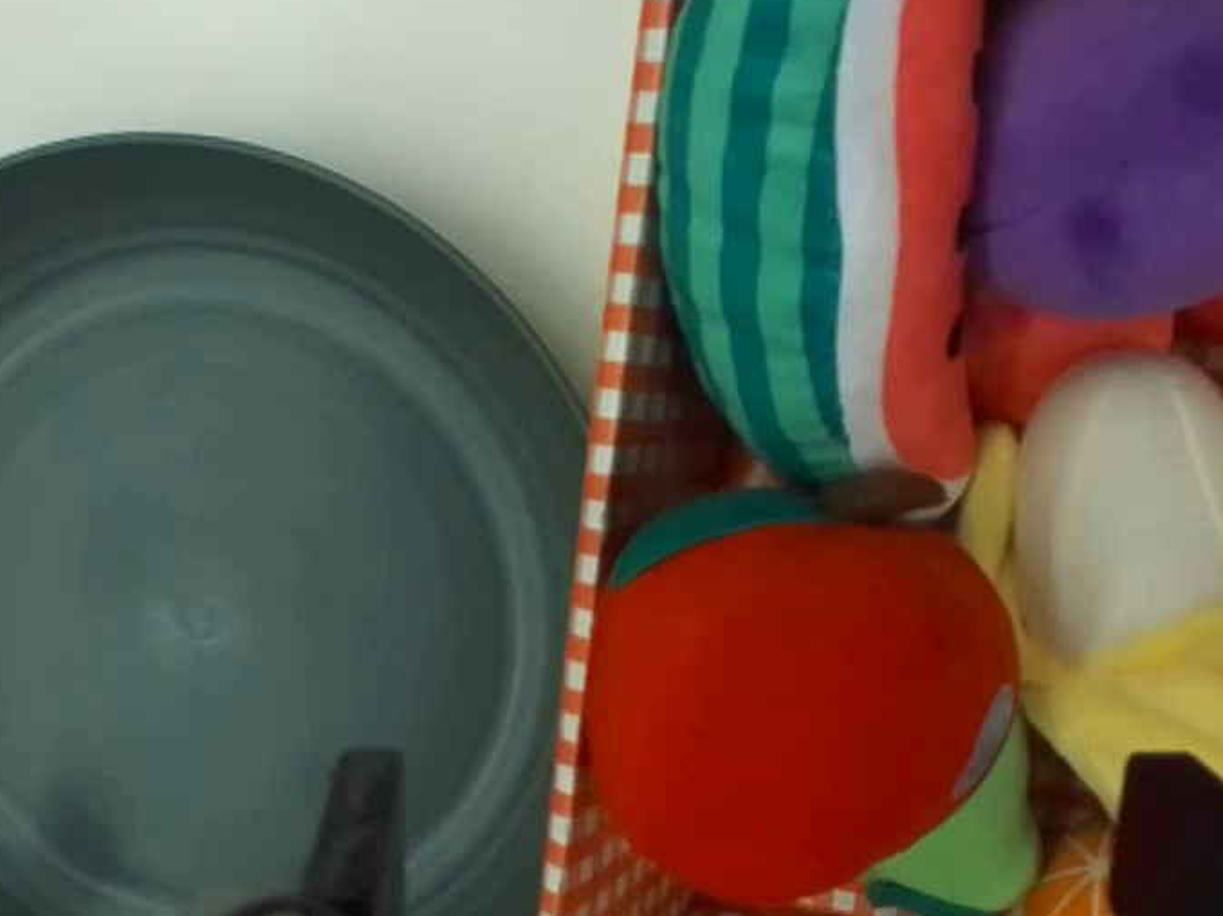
Width across the red round plush at [800, 713], please. Answer: 8.1 cm.
Which is nearer to us in this shot, the round gray dish at [204, 568] or the purple plush at [1196, 145]? Answer: The purple plush.
